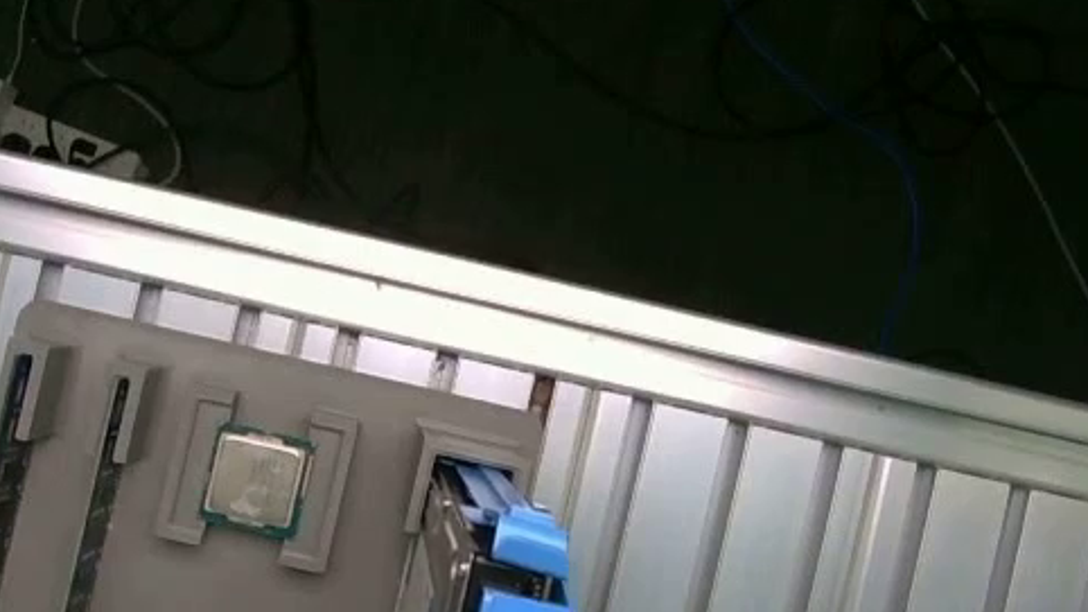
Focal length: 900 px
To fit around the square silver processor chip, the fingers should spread 3.5 centimeters.
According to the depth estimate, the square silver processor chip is 33.2 centimeters from the camera.
